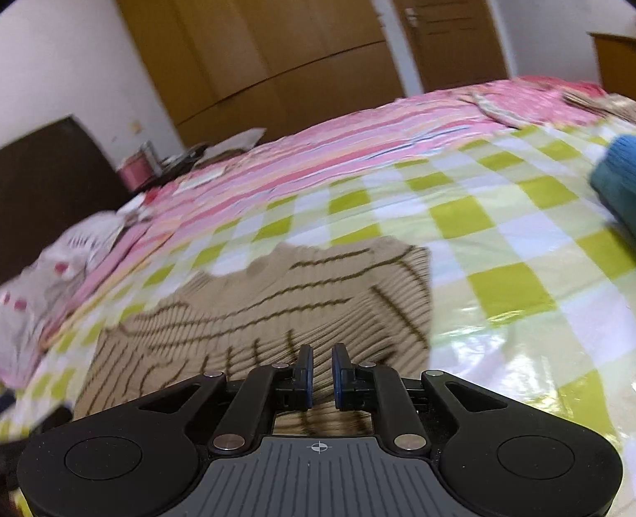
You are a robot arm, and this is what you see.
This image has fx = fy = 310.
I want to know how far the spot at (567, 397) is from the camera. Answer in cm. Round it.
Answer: Approximately 12 centimeters.
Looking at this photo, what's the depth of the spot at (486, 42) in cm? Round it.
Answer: Approximately 199 centimeters.
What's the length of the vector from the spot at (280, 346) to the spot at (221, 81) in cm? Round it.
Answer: Approximately 224 centimeters.
